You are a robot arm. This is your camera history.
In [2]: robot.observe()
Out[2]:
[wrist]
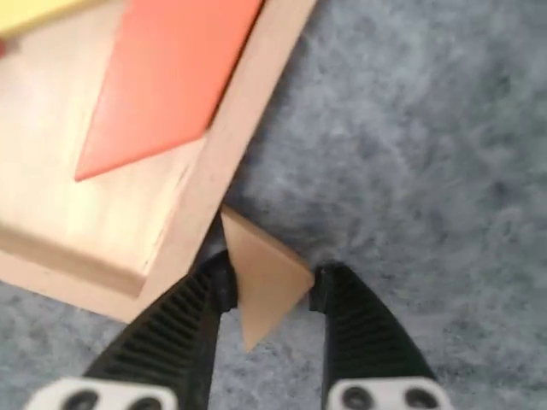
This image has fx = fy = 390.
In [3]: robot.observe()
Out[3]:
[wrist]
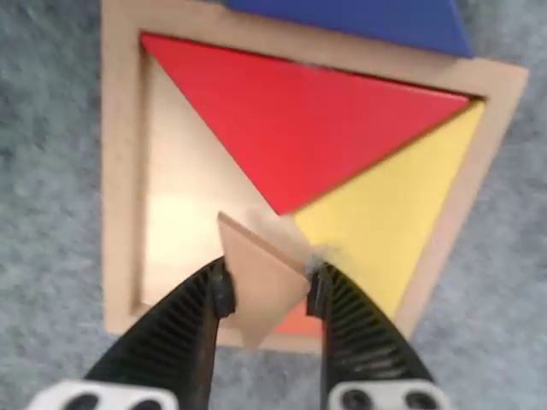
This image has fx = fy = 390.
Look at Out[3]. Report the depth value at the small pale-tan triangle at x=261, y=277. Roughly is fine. 5 inches
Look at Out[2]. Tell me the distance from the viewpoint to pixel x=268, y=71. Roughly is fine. 4 inches
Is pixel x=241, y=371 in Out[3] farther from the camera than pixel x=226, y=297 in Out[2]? Yes
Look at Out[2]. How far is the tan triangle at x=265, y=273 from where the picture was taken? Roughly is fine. 5 inches
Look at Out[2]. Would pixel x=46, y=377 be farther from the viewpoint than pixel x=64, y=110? Yes
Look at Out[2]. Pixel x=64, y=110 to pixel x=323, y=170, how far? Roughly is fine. 3 inches
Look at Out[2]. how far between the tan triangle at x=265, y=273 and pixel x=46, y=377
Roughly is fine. 4 inches
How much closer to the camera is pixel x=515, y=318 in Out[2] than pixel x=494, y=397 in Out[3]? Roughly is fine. 4 inches
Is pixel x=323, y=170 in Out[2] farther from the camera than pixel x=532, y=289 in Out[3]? No
